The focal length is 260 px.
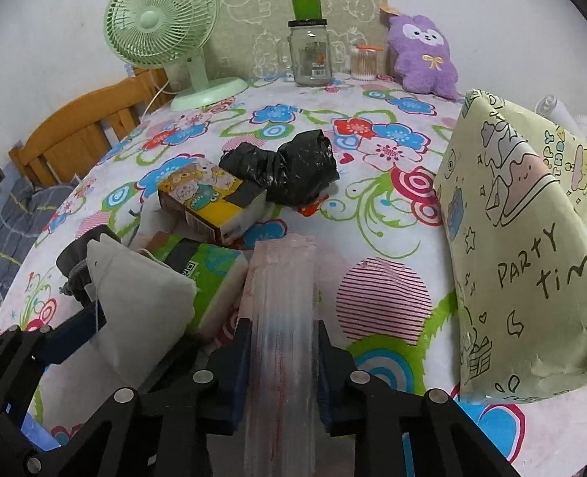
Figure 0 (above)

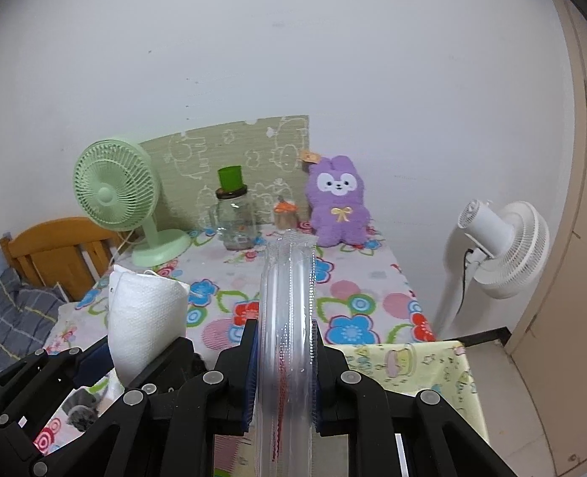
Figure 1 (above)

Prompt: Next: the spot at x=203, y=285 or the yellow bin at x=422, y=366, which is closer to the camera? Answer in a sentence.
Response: The yellow bin at x=422, y=366 is closer to the camera.

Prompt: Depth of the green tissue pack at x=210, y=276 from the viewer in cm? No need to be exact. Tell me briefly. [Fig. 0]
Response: Estimated at 13 cm.

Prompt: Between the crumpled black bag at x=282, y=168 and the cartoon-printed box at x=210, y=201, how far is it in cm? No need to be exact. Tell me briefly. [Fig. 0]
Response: Around 6 cm, point to point.

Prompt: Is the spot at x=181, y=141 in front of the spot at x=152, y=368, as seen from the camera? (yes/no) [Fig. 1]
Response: no

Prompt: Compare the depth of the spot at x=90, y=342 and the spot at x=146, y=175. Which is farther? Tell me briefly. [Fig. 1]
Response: Probably the spot at x=146, y=175.

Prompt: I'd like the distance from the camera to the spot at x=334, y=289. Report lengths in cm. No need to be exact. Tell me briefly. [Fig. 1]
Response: Roughly 45 cm.

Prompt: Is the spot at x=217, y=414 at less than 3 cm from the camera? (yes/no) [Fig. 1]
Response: no

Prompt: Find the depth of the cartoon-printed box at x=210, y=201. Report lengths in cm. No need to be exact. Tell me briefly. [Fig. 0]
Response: About 17 cm.

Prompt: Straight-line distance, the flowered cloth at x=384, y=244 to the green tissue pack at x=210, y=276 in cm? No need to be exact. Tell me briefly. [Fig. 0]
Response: Around 11 cm, point to point.

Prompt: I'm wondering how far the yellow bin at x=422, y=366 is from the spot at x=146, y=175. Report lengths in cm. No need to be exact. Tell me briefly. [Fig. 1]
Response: Somewhere around 55 cm.

